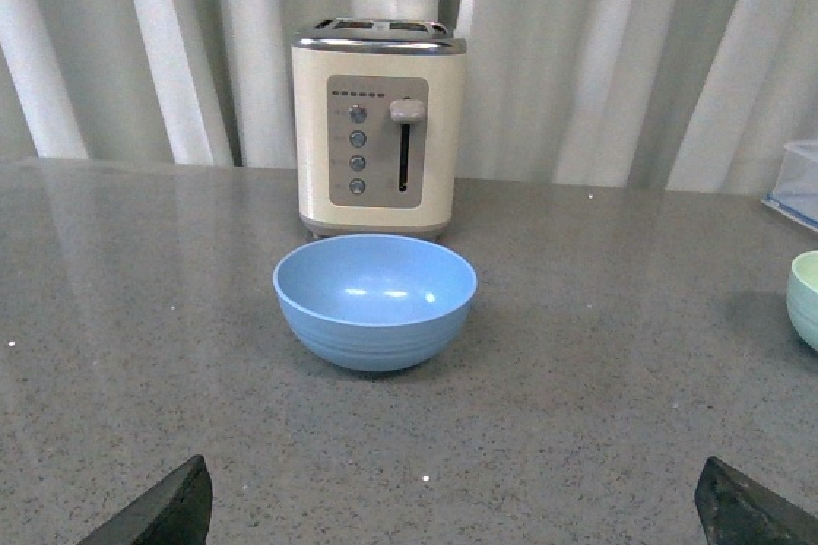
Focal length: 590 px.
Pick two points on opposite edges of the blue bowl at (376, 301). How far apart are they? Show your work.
Physical size ~ 11.9 cm
Opposite edges: (279, 303), (471, 303)
Size in the image = 471 - 279 = 192 px
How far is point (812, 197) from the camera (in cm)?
66.7
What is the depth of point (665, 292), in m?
0.513
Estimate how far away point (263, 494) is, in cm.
30.0
